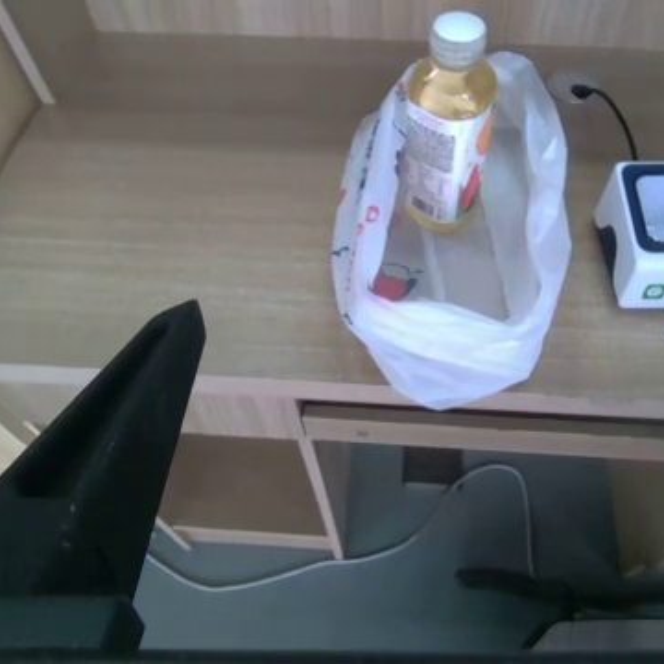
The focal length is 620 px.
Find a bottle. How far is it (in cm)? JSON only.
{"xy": [450, 83], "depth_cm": 43.4}
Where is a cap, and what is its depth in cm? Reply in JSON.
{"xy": [460, 28], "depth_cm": 41.4}
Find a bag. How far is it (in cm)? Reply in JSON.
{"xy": [450, 312], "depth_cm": 38.1}
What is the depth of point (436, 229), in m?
0.54
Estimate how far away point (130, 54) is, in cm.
69.8
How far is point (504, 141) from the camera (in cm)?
58.9
